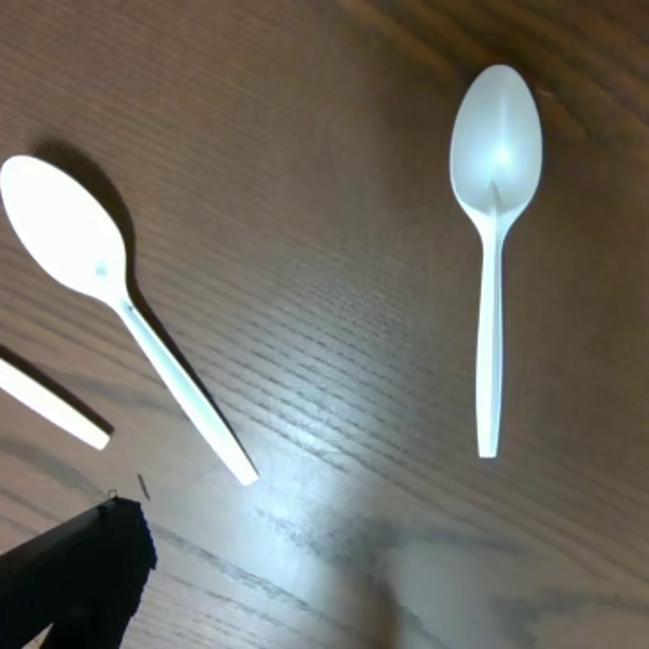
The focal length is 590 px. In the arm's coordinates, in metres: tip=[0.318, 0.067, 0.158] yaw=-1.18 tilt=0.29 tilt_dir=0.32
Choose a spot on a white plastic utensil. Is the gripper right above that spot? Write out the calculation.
White plastic utensil: at (496, 136)
Going straight down, the gripper lands at: (403, 337)
Gap right in the image ≈ 0.036 m
Gap up in the image ≈ 0.086 m
Image right, in the arm's axes = (cos(yaw), sin(yaw)) = (cos(-1.18), sin(-1.18)) = (0.381, -0.925)
Image up, in the arm's axes = (-sin(yaw), cos(yaw)) = (0.925, 0.381)
Move = gap right * image right + gap up * image up = 0.036 * (0.381, -0.925) + 0.086 * (0.925, 0.381) = (0.093, -0.001) m
Goal = tip + move = (0.318, 0.067) + (0.093, -0.001) = (0.411, 0.066) m
Length of the move = sqrt(0.093^2 + (-0.001)^2) = 0.093 m
Lined up (within 0.02 m)? 0.093 >= 0.02, so no
